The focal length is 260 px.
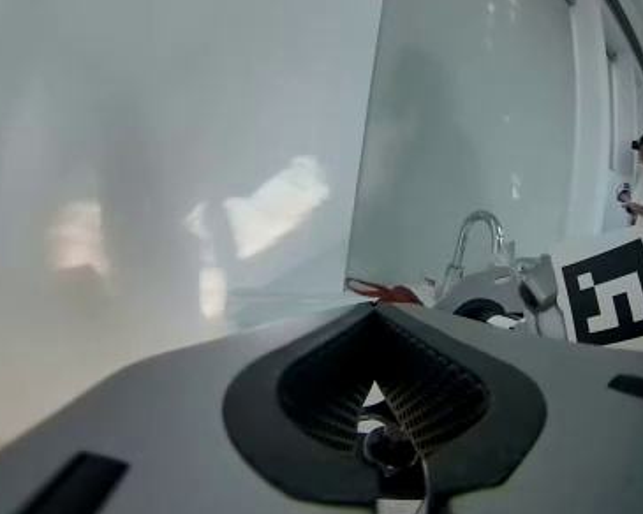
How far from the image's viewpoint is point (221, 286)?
0.52 meters

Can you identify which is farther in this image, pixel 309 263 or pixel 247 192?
pixel 309 263

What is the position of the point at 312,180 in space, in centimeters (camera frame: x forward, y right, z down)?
(51.0, -2.0, -14.8)

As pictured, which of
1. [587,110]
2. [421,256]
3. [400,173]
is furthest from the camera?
[587,110]

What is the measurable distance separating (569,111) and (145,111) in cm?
201.6

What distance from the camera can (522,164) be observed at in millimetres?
933

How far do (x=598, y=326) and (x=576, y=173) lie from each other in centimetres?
184.3

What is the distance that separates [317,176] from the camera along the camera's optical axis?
0.51 m

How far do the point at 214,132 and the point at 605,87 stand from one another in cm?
217.4

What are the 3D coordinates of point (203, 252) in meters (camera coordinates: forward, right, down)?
(0.491, -0.216, -0.001)

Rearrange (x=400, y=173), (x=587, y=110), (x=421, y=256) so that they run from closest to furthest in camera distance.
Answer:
1. (x=400, y=173)
2. (x=421, y=256)
3. (x=587, y=110)

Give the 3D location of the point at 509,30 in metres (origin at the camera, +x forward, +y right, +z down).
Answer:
(0.712, 0.841, -0.980)

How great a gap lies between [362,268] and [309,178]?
14.24 inches

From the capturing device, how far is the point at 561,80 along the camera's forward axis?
922 millimetres

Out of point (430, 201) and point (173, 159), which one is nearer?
point (173, 159)

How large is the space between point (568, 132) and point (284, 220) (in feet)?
5.69

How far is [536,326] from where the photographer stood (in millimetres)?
154

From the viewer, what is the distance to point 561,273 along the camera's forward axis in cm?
13.0

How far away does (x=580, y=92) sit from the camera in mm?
999

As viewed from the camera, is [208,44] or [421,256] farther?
[421,256]

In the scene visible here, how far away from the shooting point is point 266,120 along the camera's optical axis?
1.465ft

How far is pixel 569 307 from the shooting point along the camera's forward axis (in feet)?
0.41

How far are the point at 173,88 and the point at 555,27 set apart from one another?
2.02m
